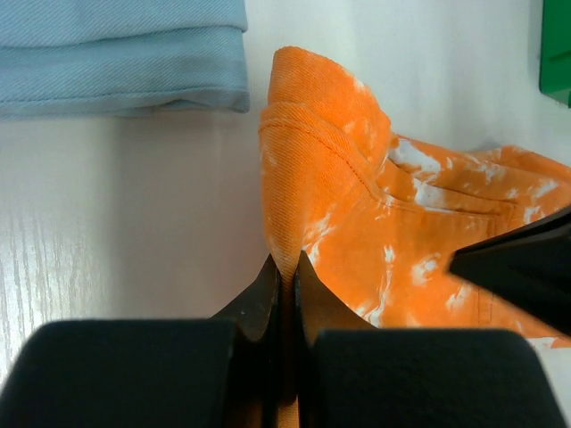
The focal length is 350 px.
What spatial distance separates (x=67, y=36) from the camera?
0.162 metres

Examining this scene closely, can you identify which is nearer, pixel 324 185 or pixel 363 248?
pixel 324 185

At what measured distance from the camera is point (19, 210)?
0.584 ft

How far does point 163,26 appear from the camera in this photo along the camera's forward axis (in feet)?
0.592

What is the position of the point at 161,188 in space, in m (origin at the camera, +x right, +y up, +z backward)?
(-0.079, 0.016, -0.213)

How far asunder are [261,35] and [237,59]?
48mm

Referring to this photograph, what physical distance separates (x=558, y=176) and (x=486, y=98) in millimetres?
118

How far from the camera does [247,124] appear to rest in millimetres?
240

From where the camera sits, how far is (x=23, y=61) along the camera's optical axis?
158 mm

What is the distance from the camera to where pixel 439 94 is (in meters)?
0.339

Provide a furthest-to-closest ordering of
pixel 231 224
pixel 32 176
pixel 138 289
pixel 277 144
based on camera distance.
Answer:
pixel 231 224
pixel 138 289
pixel 32 176
pixel 277 144

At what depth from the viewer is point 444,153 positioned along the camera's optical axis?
0.299 m

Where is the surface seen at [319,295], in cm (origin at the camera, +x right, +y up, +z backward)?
(0.8, -2.2, -9.5)

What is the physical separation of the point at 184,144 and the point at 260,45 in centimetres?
9.1

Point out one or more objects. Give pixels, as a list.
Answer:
- orange fabric (357, 204)

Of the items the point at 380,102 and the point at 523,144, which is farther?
the point at 523,144

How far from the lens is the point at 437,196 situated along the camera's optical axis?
0.996 feet

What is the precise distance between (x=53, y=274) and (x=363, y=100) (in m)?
0.182
